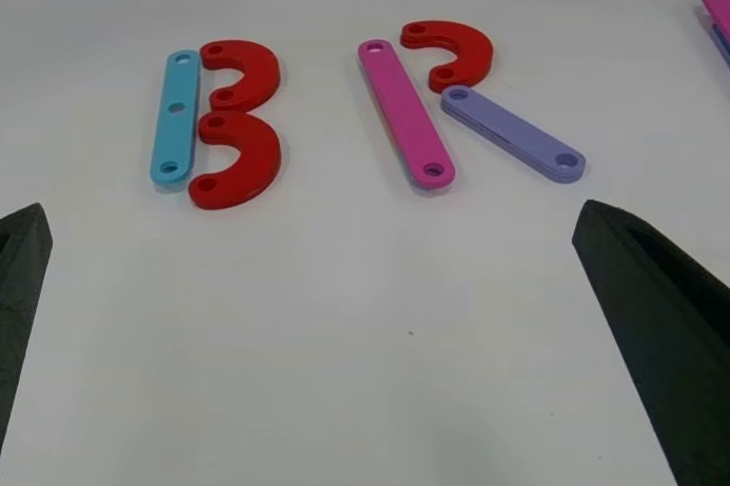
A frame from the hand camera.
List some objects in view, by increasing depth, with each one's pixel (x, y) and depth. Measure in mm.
purple plastic strip: [549, 156], 313 mm
pink plastic strip: [426, 158], 318 mm
red curved plastic piece: [258, 163], 337 mm
light blue plastic strip: [173, 154], 344 mm
red curved plastic piece: [474, 52], 377 mm
red curved plastic piece: [258, 65], 394 mm

